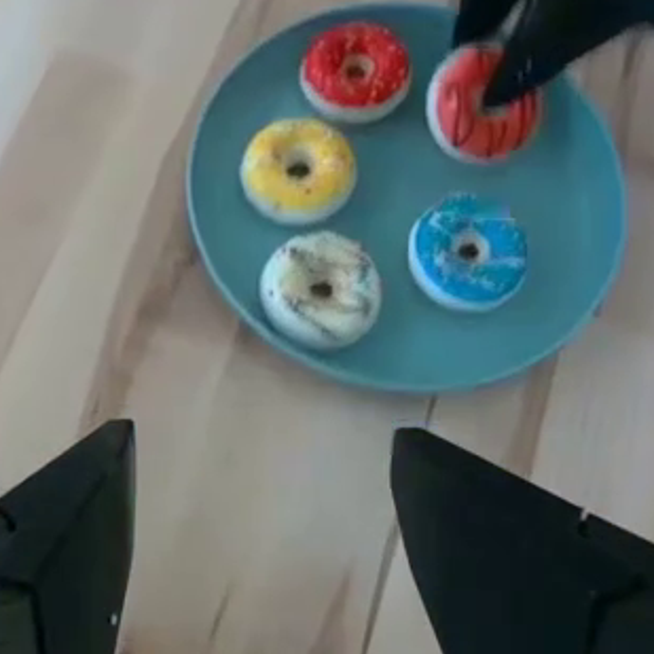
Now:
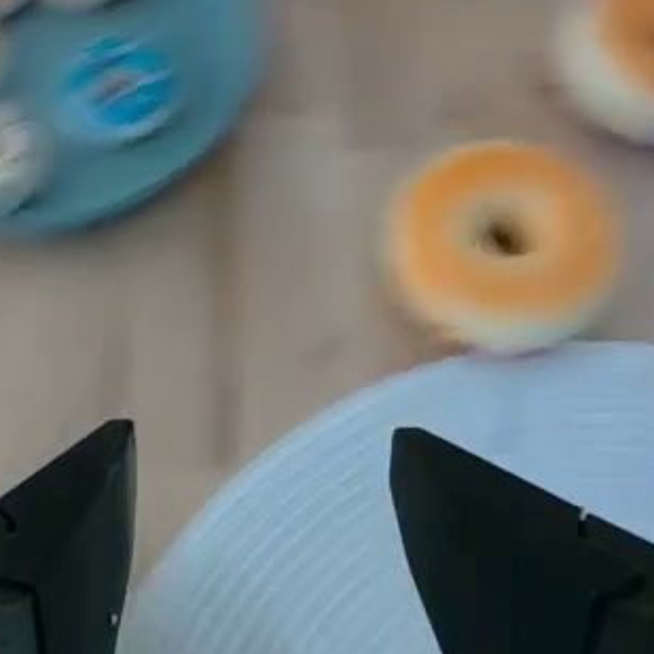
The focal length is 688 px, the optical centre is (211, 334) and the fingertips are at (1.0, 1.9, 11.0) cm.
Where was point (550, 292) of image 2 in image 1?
out of view
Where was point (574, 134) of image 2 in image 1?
out of view
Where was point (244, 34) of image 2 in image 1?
[608, 252]
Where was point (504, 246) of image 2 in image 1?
out of view
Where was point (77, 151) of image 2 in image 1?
[404, 299]
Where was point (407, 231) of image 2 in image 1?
out of view
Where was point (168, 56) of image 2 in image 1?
[523, 242]
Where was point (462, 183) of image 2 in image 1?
out of view
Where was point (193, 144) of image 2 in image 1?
[523, 353]
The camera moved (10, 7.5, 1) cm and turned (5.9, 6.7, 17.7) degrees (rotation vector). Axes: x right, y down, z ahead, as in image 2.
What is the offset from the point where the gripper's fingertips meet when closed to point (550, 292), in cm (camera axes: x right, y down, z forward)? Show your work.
Match in image 1: out of view, so can't triangulate
Depth ≈ 22.5 cm
Right of the camera = (x - centre x) * depth / focal length = (550 - 211) * 22.5 / 688 = 11.1 cm
Down from the camera = (y - centre y) * depth / focal length = (292 - 334) * 22.5 / 688 = -1.4 cm
From the fingertips = (right, down, depth) - fingertips = (11.1, -1.4, 22.5) - (1.0, 1.9, 11.0) = (10.1, -3.3, 11.5) cm
Between the fingers? no
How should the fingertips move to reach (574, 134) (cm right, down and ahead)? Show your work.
Match in image 1: out of view, so can't triangulate
Depth ≈ 28.6 cm
Right of the camera ≈ 15.3 cm
Down from the camera ≈ -8.4 cm
From the fingertips = (right, down, depth) - fingertips = (15.3, -8.4, 28.6) - (1.0, 1.9, 11.0) = (14.3, -10.3, 17.6) cm
Between the fingers? no
